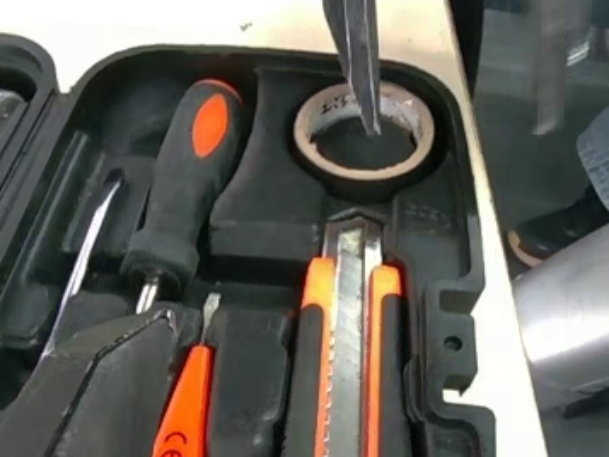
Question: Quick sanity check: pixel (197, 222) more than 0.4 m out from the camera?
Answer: No.

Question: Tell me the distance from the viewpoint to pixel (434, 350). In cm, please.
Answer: About 17.6 cm.

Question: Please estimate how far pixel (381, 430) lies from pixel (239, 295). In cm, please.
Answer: About 6.5 cm.

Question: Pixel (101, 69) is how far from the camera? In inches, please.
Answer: About 10.2 in.

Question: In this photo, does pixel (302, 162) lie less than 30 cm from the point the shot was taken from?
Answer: Yes.

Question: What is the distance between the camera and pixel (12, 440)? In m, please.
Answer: About 0.066 m.

